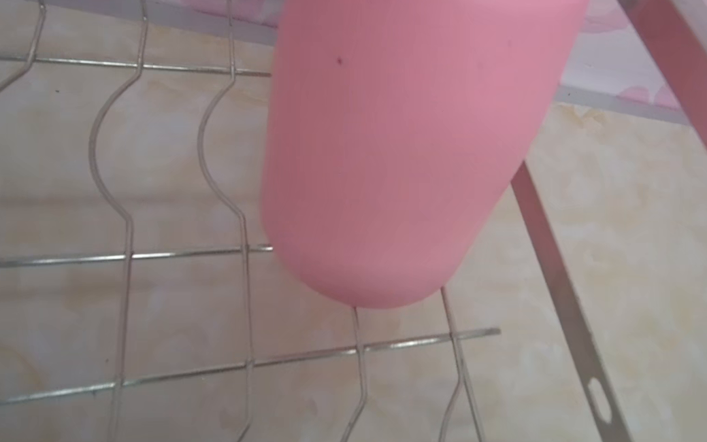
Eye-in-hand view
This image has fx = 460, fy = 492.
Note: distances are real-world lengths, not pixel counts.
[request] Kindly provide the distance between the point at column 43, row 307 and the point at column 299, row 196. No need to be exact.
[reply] About 12 centimeters, straight-line.
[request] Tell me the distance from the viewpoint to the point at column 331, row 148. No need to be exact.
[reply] The depth is 11 centimeters.
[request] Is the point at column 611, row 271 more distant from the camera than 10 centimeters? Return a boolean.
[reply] true
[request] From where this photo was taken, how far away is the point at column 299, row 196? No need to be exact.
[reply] Its depth is about 13 centimeters.
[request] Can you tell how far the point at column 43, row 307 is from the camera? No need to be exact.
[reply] The point at column 43, row 307 sits about 19 centimeters away.
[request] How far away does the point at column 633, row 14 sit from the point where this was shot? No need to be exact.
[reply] Depth: 11 centimeters.
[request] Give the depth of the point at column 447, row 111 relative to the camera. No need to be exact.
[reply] That's 9 centimeters.
